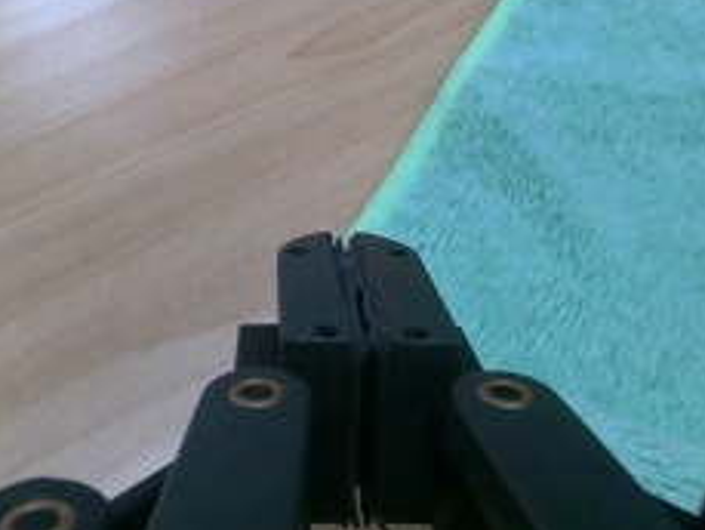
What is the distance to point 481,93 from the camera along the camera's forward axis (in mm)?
198

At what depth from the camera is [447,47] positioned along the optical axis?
0.207 meters

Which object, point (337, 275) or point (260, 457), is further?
point (337, 275)

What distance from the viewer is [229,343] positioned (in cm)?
14.6

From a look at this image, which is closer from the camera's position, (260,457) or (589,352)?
(260,457)

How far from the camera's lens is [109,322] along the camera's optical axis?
0.144 meters

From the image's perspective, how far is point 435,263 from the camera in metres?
0.165

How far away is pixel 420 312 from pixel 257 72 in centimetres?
12.0

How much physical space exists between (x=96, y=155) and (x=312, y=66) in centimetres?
6.6

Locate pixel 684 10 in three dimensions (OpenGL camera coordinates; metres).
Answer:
(0.107, 0.082, -0.230)

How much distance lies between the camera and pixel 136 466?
0.423 ft

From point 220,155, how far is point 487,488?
0.126 metres

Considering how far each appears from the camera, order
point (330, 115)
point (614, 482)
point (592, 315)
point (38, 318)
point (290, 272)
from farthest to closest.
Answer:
point (330, 115) → point (592, 315) → point (38, 318) → point (290, 272) → point (614, 482)

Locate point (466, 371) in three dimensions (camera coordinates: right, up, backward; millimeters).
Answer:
(15, -14, -88)

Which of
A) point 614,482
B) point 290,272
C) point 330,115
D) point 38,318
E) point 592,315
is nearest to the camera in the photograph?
point 614,482

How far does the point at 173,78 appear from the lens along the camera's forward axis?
18.5cm

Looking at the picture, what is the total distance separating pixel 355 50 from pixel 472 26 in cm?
4.0

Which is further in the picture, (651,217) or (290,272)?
(651,217)

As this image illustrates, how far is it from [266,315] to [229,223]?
0.027 m

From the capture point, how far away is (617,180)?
0.614 ft

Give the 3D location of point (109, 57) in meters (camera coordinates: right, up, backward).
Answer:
(-0.069, 0.059, -0.187)

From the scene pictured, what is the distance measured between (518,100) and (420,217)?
0.175 ft

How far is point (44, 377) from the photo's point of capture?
5.35 inches
